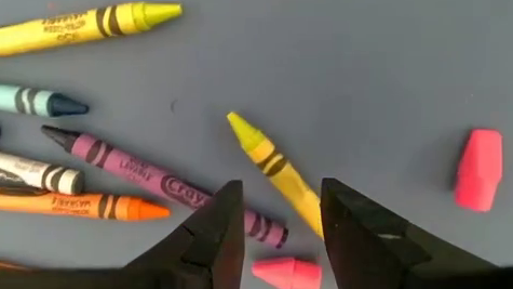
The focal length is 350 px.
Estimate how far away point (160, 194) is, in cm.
12.0
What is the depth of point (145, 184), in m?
0.119
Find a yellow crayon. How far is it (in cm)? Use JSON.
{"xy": [124, 18], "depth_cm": 10.0}
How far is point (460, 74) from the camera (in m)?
0.105
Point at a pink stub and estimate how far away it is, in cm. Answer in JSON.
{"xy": [480, 172], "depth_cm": 10.6}
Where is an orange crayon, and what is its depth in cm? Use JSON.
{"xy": [126, 208], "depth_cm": 12.3}
